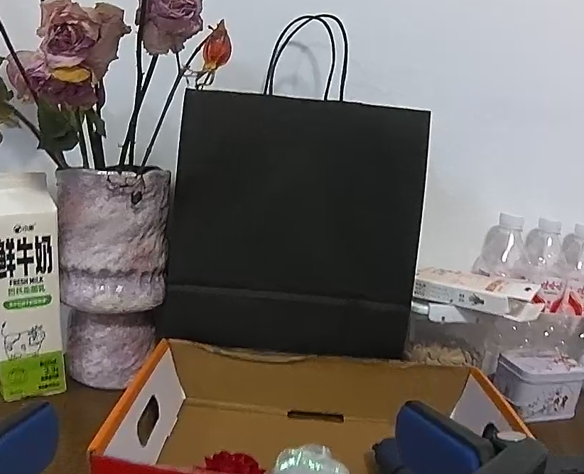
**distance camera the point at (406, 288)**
0.536 meters.

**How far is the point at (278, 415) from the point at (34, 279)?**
0.286 meters.

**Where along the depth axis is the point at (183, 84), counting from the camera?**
0.605 meters.

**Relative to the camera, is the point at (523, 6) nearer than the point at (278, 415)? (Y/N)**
N.

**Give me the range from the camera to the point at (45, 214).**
0.478 meters.

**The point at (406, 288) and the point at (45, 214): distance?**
0.371 meters.

